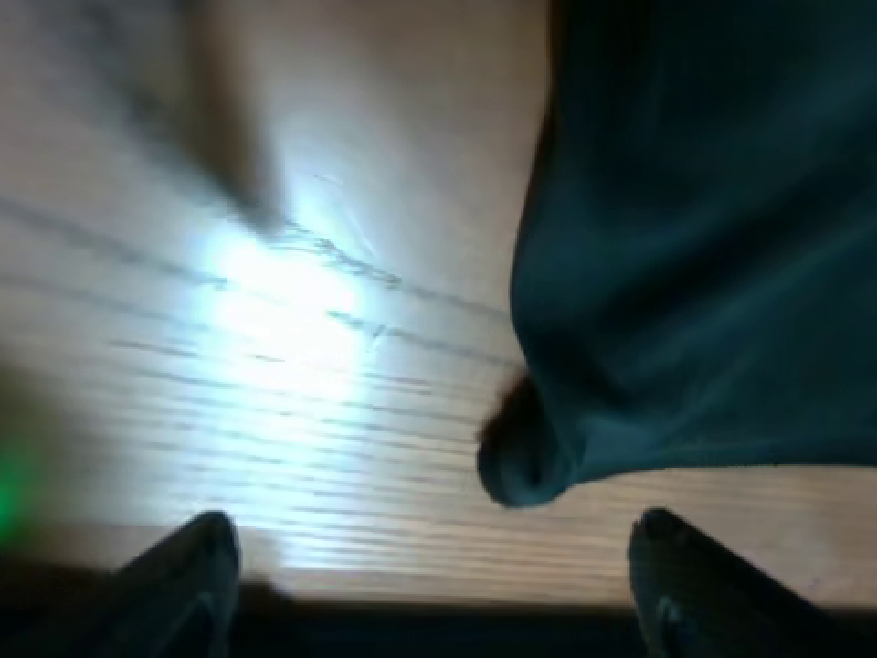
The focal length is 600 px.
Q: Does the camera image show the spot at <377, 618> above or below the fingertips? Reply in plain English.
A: In the camera image, the spot at <377, 618> is below the fingertips.
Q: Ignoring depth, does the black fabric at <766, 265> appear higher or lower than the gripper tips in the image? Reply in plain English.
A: The black fabric at <766, 265> is higher in the image.
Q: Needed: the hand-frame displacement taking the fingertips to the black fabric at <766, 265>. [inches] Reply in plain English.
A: For the tool tip to get to the black fabric at <766, 265>, move it 3.2 inches right, 0.9 inches up and 2.6 inches forward.
